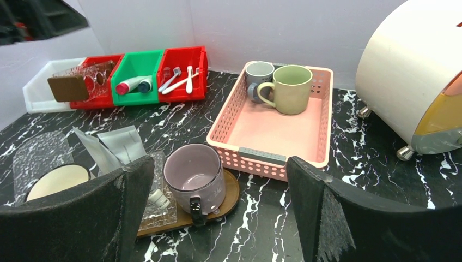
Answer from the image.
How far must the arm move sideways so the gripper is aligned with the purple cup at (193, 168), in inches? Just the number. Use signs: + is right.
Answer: -2.3
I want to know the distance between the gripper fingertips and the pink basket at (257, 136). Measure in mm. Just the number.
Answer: 387
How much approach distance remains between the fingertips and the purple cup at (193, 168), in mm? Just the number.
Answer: 136
